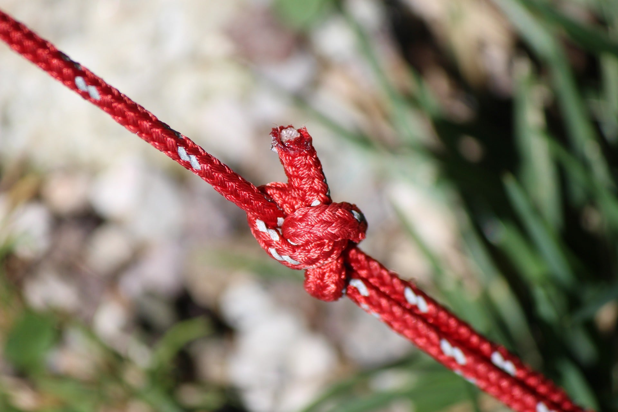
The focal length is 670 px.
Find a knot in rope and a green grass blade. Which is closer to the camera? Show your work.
Knot in rope: at (308, 219), depth ≈ 7.6 cm
Green grass blade: at (535, 147), depth ≈ 11.5 cm
Compare the depths: 7.6 < 11.5
Closer to the camera: knot in rope
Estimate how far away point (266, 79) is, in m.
0.138
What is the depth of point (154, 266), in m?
0.139
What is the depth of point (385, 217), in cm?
13.9
